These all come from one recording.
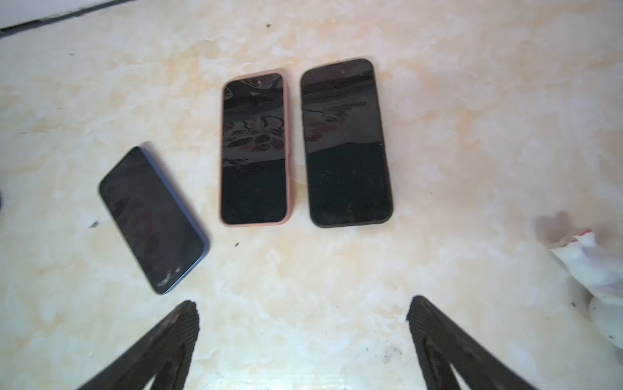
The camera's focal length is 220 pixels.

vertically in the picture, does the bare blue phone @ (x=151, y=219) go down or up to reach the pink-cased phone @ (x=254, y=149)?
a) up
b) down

a

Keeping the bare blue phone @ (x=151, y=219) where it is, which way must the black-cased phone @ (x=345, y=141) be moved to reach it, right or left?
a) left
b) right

a

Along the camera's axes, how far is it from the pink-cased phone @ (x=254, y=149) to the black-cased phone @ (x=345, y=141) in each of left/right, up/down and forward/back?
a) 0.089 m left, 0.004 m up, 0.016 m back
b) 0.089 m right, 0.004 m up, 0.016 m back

b

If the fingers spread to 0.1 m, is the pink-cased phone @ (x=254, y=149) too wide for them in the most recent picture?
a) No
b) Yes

a

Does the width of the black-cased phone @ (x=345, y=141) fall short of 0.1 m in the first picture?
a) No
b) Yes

b

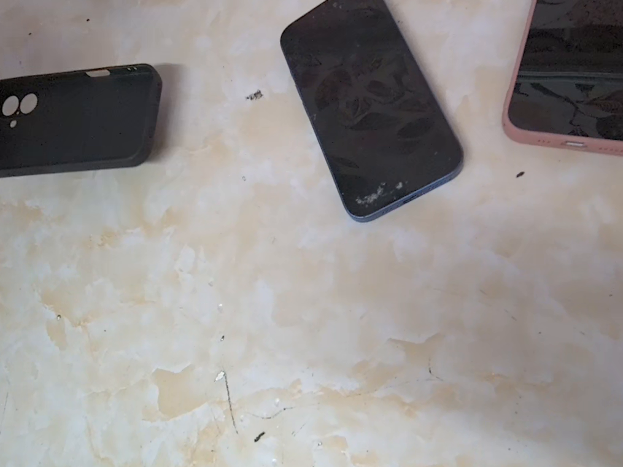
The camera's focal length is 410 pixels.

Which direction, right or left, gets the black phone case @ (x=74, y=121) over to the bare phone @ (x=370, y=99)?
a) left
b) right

b

